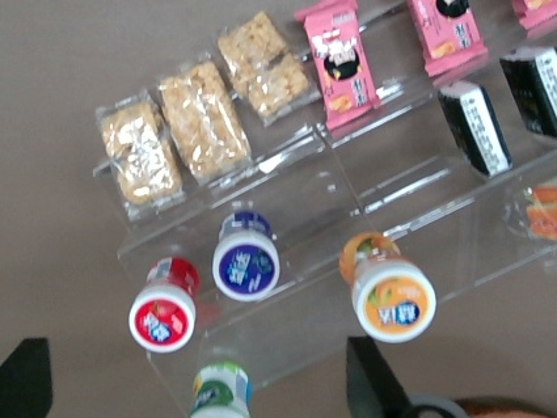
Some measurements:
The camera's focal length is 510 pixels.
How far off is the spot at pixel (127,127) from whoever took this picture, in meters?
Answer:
0.502
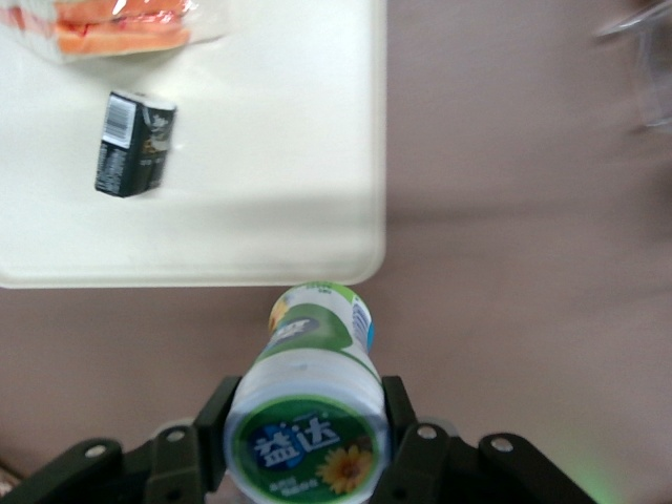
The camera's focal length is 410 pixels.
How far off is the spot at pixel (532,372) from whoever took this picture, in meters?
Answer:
0.403
